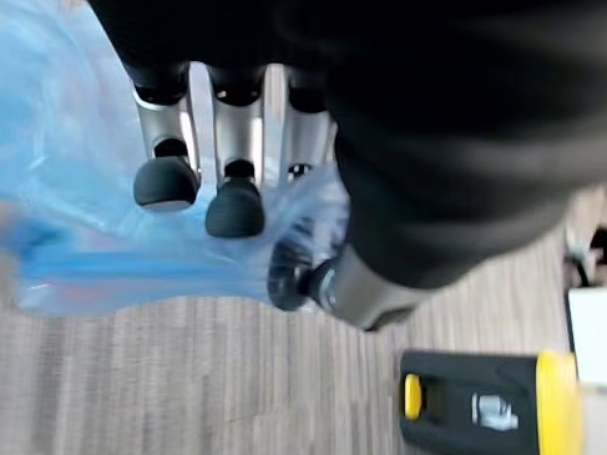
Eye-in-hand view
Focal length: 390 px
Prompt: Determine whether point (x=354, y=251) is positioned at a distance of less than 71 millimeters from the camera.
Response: No.

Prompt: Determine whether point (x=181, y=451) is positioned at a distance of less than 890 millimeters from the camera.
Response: Yes.

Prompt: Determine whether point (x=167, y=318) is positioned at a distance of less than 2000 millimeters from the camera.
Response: Yes.

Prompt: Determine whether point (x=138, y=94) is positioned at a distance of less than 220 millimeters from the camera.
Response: Yes.

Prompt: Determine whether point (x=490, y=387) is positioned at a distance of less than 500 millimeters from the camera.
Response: No.

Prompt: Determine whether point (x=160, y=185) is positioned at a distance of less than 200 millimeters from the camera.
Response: Yes.

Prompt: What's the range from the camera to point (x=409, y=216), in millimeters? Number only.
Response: 74

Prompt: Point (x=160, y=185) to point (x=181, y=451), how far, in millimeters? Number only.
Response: 639

